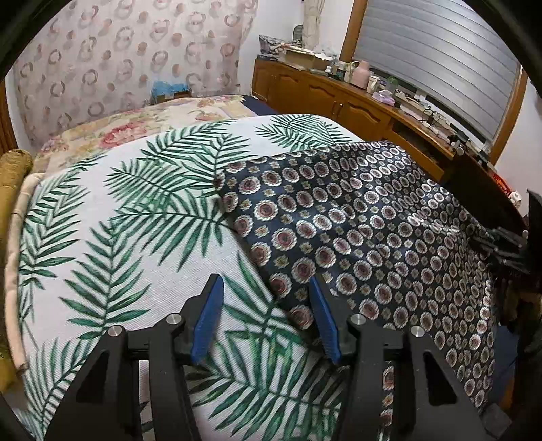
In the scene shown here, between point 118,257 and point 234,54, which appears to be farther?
point 234,54

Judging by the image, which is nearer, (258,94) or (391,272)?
(391,272)

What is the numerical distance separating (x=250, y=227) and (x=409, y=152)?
1203 mm

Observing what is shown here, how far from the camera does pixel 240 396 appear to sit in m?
0.086

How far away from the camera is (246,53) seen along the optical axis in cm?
148.5

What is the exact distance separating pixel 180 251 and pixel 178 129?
7.26 inches

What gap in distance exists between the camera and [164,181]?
17.5 centimetres

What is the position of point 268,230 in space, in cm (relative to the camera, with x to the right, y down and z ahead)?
(0.2, 0.2, 13.9)

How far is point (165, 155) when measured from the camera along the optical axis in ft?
0.658

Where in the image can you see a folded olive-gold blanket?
(14, 176)

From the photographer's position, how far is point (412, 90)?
3.312ft

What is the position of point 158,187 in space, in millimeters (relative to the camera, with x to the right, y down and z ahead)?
(-97, -36, 170)

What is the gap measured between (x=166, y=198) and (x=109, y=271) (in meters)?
0.078

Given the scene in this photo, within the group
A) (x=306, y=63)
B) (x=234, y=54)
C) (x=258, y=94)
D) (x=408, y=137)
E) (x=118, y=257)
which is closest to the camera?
(x=118, y=257)

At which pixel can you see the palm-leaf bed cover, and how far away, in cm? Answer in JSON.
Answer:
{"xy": [136, 237], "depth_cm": 13.5}

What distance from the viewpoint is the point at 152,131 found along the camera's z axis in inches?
29.27

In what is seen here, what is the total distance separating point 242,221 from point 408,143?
1206 mm

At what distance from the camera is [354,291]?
0.401 ft

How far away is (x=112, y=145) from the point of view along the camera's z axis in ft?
2.124
